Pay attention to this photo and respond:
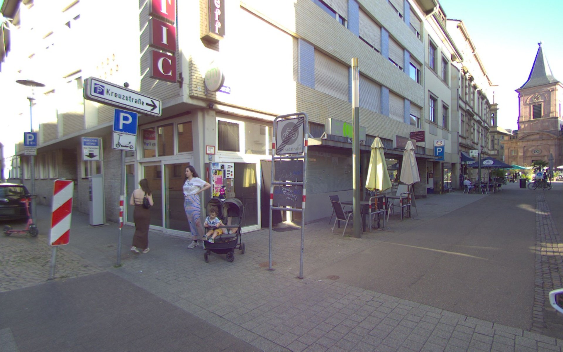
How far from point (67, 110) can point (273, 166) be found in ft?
39.0

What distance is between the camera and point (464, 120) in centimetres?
3169

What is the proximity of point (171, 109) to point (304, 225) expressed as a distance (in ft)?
15.7

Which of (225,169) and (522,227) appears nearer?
(225,169)

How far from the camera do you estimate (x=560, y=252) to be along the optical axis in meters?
5.80

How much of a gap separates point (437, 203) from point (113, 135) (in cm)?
1446

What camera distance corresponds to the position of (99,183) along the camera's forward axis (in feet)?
32.1

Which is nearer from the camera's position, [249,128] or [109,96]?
[109,96]

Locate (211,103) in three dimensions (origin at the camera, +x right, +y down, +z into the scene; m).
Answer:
(-1.71, -1.70, 6.81)

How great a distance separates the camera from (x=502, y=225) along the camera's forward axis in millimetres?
8713

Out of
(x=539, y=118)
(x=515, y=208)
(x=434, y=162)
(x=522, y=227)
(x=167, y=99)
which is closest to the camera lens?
(x=167, y=99)

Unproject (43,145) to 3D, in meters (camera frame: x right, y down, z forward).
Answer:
(-12.93, -1.70, 15.57)

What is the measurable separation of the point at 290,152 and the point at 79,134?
837 centimetres

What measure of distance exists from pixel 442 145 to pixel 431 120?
197 centimetres

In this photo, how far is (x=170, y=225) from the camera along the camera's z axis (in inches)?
324

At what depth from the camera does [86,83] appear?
490 centimetres

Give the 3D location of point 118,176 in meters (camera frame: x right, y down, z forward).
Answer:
(-5.55, -0.06, 9.73)

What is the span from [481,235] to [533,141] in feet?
272

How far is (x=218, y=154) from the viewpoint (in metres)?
7.27

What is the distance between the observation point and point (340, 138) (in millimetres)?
11405

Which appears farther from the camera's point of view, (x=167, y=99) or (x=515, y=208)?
(x=515, y=208)

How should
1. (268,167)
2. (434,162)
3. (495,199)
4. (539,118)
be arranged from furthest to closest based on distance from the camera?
(539,118) → (434,162) → (495,199) → (268,167)

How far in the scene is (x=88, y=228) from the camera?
9.30 meters
